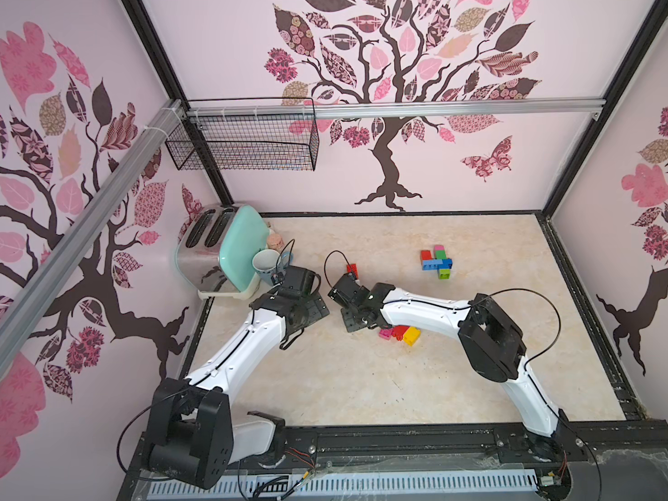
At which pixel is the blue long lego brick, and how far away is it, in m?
(437, 264), 1.057 m
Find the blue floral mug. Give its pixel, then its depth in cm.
(269, 262), 100.6 cm
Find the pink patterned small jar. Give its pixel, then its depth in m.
(274, 241), 1.010 m
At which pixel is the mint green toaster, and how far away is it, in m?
(215, 249), 0.894 m
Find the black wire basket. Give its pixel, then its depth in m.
(281, 134), 0.960 m
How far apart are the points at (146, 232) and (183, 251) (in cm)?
12.0
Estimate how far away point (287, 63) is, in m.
0.857
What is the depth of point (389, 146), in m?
1.078
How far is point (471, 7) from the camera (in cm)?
77.0
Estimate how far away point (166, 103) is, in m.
0.871
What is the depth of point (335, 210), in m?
1.276
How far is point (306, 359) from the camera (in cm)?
89.4
